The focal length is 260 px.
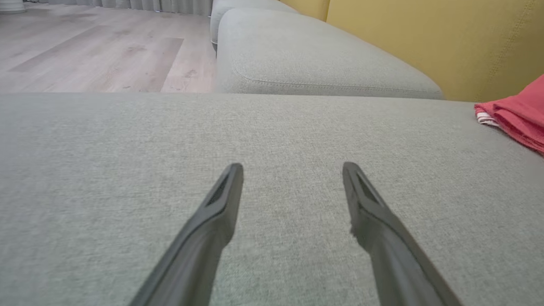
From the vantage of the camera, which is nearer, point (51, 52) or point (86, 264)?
point (86, 264)

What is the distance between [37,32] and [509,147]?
2585 mm

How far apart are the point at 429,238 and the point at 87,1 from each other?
3.90 meters

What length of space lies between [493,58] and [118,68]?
5.179 feet

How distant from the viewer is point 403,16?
0.81 m

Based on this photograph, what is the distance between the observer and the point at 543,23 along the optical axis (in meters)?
0.47

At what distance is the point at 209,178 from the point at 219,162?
19 millimetres

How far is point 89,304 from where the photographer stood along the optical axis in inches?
4.32

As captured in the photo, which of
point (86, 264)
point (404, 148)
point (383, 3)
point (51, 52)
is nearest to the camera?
point (86, 264)

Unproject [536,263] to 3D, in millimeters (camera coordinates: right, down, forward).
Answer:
(165, 69, 139)

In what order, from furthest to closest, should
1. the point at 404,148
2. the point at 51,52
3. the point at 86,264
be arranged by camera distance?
the point at 51,52, the point at 404,148, the point at 86,264

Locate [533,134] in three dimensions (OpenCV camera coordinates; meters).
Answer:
(0.302, -0.021, 0.262)

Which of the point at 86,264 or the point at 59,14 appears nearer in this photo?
the point at 86,264

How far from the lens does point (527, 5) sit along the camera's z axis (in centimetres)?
47.2

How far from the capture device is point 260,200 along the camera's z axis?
16.4cm

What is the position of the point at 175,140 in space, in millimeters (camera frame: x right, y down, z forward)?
(-79, -11, 214)

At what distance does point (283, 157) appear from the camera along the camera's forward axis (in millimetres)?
202

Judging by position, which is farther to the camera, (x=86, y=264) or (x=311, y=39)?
(x=311, y=39)

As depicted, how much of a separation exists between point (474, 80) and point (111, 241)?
0.77 meters

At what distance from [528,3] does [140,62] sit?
1.66m

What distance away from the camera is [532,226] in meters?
0.16

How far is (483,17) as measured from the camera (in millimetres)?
547

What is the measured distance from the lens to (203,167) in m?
0.19
